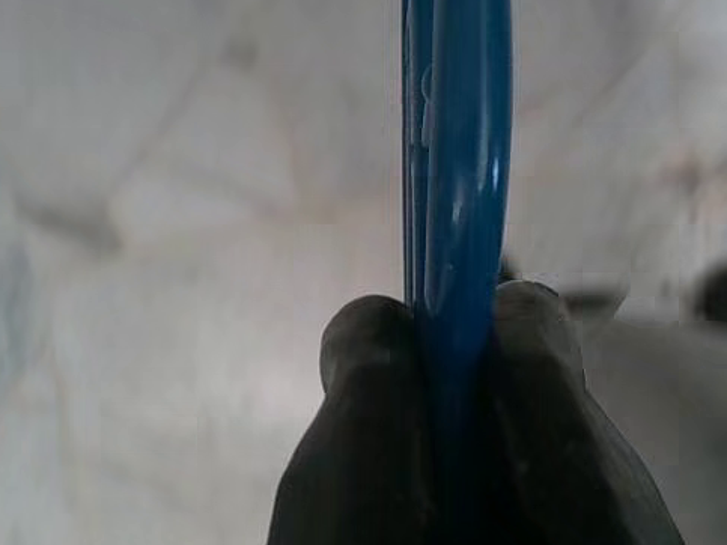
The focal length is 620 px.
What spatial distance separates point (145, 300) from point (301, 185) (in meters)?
0.199

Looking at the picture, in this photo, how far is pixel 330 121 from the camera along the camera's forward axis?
0.602m

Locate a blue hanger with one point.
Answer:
(461, 116)

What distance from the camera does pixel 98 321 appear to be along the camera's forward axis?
2.100 ft

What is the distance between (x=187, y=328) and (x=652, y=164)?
492 mm

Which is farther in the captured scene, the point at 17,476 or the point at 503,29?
the point at 17,476

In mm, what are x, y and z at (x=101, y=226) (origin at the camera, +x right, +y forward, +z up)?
(-262, 629, 45)

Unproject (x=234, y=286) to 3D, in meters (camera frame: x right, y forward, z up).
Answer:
(-0.131, 0.629, -0.015)

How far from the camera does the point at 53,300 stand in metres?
0.640

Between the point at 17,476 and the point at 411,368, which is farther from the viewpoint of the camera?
the point at 17,476

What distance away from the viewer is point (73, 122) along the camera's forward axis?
2.024ft

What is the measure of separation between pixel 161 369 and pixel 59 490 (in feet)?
0.571

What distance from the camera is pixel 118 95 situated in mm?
611

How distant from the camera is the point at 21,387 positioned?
0.648 meters

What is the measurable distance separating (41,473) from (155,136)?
375mm

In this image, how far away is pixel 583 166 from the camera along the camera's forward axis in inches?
23.09

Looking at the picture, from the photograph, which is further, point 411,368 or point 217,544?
point 217,544

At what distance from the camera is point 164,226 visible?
625 millimetres
